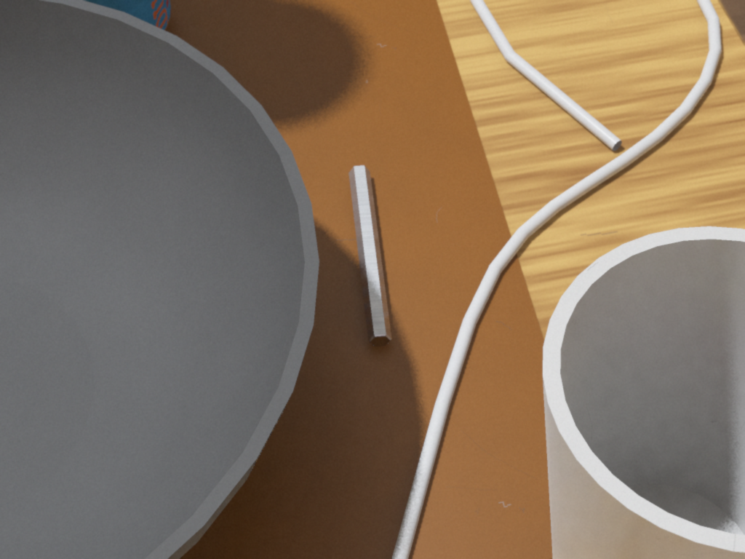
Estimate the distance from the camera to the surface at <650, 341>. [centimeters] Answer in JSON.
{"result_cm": 25.6}
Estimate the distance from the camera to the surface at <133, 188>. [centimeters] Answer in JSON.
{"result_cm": 32.8}
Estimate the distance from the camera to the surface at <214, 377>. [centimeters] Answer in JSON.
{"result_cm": 29.4}
